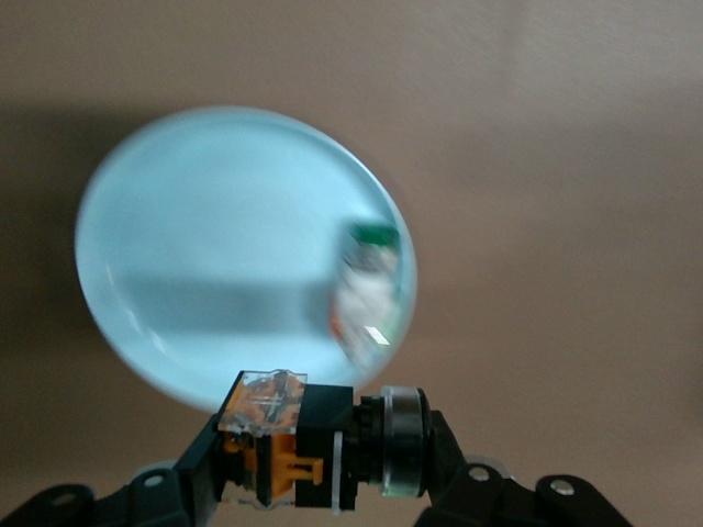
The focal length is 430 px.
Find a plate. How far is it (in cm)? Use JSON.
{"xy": [215, 216], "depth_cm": 24.0}
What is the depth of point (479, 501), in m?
0.099
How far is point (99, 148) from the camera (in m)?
0.224
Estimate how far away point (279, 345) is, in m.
0.276
